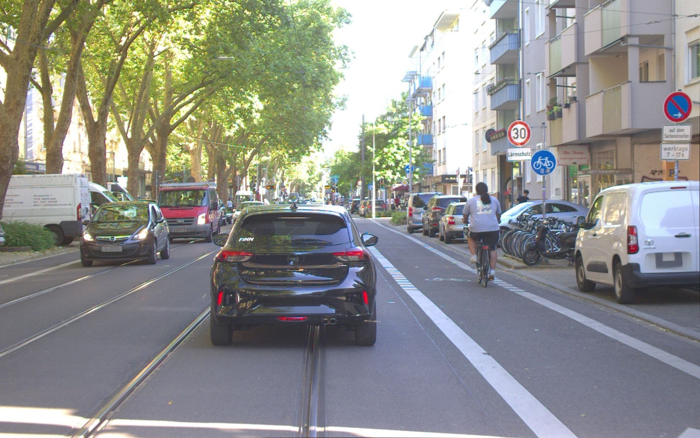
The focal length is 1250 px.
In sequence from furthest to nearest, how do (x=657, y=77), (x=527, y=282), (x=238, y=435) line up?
(x=657, y=77), (x=527, y=282), (x=238, y=435)

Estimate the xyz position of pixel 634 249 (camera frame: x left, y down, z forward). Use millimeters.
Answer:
(-4186, 502, 18249)

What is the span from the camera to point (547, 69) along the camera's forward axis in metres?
57.1

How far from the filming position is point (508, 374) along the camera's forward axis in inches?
433

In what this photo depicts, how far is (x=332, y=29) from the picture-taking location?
73.7 metres

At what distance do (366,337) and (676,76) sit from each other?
27.1 metres

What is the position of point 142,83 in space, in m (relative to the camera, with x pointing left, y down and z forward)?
(12.13, -7.72, 73.86)

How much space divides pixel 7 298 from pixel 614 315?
9086 millimetres

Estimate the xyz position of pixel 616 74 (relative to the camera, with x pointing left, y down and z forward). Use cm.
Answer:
(-917, -474, 4263)

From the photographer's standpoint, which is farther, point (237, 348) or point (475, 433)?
point (237, 348)

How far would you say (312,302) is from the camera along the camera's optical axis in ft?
39.1

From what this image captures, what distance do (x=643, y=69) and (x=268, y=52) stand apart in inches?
1386

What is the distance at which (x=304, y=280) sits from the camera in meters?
12.0

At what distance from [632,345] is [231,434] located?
21.4 feet

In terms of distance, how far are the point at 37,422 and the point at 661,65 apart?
113ft

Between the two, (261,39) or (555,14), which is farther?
(261,39)

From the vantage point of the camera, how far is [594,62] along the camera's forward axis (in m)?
44.9

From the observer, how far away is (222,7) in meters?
59.9

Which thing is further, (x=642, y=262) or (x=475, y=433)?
(x=642, y=262)

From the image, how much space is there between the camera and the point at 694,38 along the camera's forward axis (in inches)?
1442

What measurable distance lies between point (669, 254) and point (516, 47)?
2020 inches

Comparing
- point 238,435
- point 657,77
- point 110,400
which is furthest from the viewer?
point 657,77

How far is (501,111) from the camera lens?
7855cm
